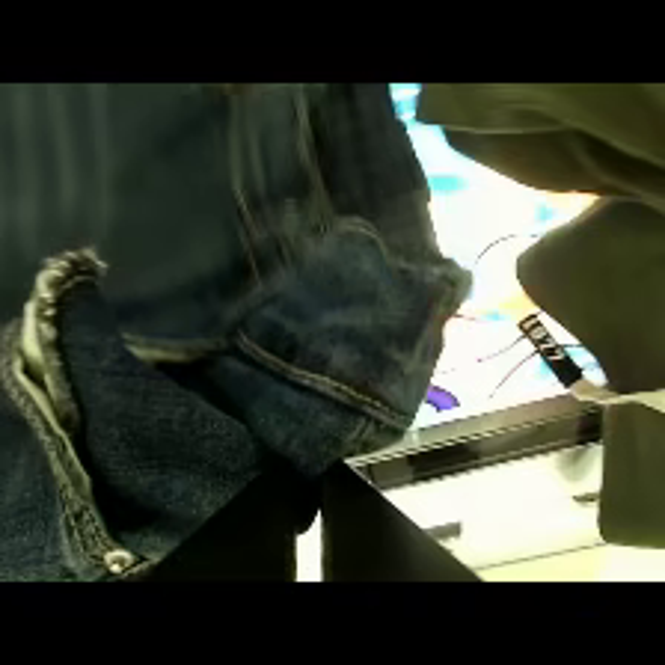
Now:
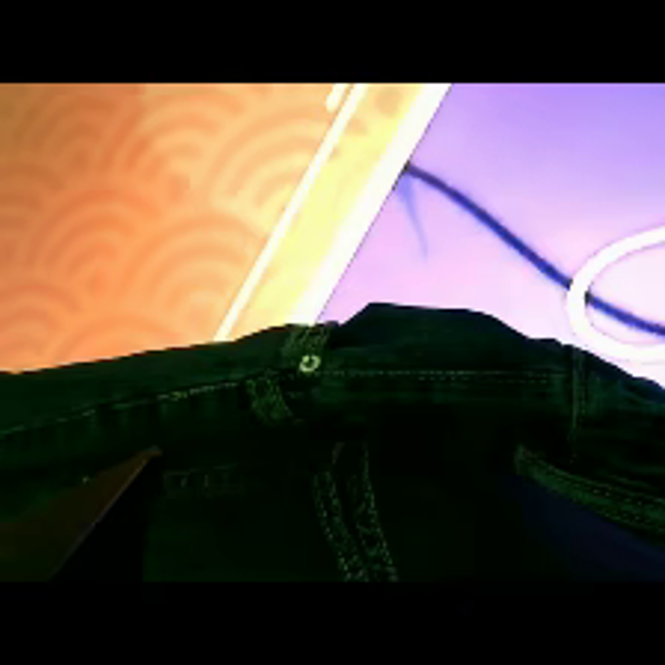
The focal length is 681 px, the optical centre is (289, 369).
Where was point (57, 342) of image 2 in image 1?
out of view
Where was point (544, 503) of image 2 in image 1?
on the gripper
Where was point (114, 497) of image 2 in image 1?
on the gripper
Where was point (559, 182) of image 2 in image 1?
out of view
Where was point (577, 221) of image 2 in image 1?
out of view
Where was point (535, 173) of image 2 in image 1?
out of view
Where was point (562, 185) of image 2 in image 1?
out of view
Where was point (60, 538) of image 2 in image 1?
on the gripper
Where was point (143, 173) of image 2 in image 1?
out of view
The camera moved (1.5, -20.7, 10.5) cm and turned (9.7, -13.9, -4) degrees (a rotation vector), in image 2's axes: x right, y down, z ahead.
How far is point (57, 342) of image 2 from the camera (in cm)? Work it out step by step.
In image 1: out of view, so can't triangulate
Depth ≈ 41.6 cm
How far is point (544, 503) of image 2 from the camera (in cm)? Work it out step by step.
In image 1: it moves with the camera, so can't triangulate
Depth ≈ 12.9 cm
